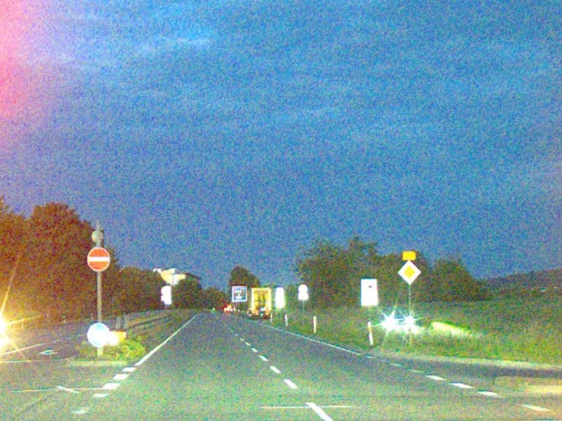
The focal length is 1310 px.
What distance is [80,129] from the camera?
34826 millimetres

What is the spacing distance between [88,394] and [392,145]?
2479cm

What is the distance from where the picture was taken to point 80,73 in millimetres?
34710

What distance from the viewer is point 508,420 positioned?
60.8 ft

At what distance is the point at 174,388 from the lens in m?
25.3

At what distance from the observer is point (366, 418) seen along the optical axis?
61.0 ft

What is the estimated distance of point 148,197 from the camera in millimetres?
35197

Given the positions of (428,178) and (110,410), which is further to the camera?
(428,178)

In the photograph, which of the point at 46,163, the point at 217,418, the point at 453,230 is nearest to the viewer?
the point at 217,418

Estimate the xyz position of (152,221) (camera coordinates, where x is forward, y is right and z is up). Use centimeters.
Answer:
(3521, -345, -28)

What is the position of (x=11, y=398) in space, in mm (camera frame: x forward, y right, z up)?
(22240, -4638, -3083)

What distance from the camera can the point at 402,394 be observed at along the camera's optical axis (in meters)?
23.8

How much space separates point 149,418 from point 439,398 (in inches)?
251

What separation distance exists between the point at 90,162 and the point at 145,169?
1470mm

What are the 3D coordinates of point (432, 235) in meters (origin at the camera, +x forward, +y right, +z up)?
(46.01, 5.29, -0.83)

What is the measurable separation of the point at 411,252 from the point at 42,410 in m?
28.0

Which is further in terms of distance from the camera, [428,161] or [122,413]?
[428,161]

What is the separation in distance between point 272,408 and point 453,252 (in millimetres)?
26672

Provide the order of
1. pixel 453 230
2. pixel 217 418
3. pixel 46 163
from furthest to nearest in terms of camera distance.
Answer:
pixel 453 230
pixel 46 163
pixel 217 418

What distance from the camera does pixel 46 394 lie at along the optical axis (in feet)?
76.5

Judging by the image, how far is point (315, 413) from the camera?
764 inches

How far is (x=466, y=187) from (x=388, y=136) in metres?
3.22

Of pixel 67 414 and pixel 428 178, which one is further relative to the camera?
pixel 428 178
